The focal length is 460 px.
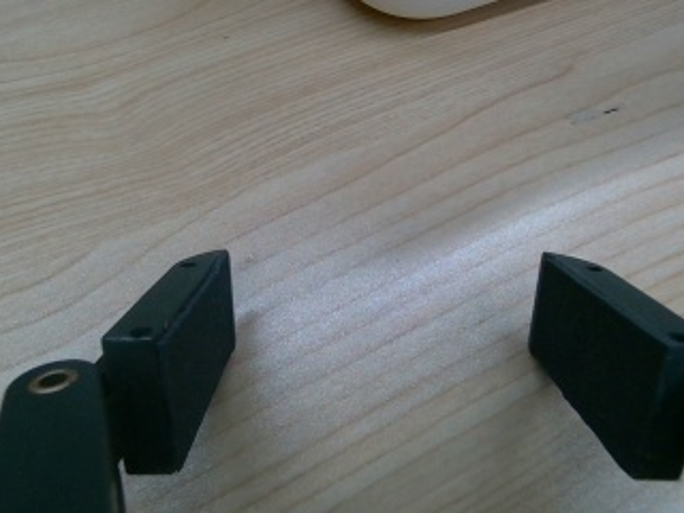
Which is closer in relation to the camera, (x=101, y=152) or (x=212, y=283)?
(x=212, y=283)

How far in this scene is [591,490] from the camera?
0.091 meters

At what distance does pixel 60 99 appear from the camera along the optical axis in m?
0.142

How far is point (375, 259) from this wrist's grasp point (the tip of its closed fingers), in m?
0.007

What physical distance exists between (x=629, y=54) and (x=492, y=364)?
12.3 cm

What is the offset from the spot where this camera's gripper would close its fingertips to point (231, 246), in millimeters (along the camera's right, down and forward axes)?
(-37, -9, 5)

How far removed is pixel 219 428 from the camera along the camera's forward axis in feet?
0.314

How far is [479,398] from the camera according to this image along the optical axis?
0.326ft

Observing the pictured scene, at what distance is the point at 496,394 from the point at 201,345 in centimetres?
6.3

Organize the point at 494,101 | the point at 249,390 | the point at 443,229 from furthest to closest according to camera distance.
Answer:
1. the point at 494,101
2. the point at 443,229
3. the point at 249,390

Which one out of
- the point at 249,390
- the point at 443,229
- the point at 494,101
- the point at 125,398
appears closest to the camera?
the point at 125,398

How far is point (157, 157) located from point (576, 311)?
4.45 inches

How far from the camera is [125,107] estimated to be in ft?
0.463

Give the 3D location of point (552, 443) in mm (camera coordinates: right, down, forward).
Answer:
(43, 38, 95)

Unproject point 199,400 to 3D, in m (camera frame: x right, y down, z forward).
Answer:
(-0.023, 0.023, 0.074)

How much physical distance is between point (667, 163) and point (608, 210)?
0.090 feet

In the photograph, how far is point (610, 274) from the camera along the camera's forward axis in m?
0.080

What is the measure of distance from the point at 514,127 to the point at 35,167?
0.458ft

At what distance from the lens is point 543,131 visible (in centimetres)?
13.8

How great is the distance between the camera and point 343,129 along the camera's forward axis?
137 millimetres

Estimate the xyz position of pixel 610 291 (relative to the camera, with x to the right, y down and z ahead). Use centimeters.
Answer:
(4.3, 0.6, 7.4)

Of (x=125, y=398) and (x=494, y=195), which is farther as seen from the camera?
(x=494, y=195)

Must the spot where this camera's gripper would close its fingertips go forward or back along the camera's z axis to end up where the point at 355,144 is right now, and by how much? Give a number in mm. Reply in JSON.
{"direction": "forward", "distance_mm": 22}

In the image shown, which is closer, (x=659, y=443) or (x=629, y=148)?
(x=659, y=443)

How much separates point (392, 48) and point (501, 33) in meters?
0.039

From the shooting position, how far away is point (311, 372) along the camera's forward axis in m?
0.102

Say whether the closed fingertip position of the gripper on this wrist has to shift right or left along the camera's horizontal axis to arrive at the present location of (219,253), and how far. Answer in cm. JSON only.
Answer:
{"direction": "left", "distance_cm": 3.2}
